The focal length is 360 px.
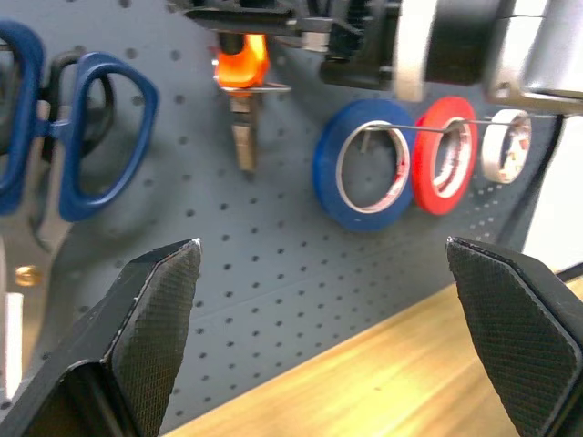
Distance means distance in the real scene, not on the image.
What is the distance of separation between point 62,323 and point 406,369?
11.93 inches

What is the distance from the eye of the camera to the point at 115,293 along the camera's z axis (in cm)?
7.0

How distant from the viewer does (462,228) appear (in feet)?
1.55

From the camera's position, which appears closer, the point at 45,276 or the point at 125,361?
the point at 125,361

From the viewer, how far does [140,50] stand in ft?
0.64

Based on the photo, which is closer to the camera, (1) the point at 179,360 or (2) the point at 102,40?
(1) the point at 179,360

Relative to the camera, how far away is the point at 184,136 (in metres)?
0.22

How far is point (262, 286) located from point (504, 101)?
0.726 feet

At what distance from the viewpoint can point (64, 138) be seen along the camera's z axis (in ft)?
0.52

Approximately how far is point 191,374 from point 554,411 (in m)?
0.28

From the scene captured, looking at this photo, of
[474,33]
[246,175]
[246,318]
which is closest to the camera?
[474,33]

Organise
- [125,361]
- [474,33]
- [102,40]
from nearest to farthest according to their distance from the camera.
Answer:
[125,361] < [474,33] < [102,40]

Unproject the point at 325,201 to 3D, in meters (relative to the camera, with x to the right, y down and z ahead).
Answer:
(0.029, -0.016, 0.300)

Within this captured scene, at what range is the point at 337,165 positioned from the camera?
0.29m

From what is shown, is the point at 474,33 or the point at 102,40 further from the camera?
the point at 102,40

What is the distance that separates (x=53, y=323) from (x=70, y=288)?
0.078 ft

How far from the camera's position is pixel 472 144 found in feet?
1.27

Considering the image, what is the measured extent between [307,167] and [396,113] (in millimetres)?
97

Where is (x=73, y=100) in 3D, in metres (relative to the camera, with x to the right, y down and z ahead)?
(-0.097, -0.054, 0.159)

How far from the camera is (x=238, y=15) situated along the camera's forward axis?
0.472 ft

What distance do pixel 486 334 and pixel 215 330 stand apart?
246mm

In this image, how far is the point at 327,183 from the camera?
29.5cm

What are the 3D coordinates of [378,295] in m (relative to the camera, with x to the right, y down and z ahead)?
(0.098, 0.084, 0.406)
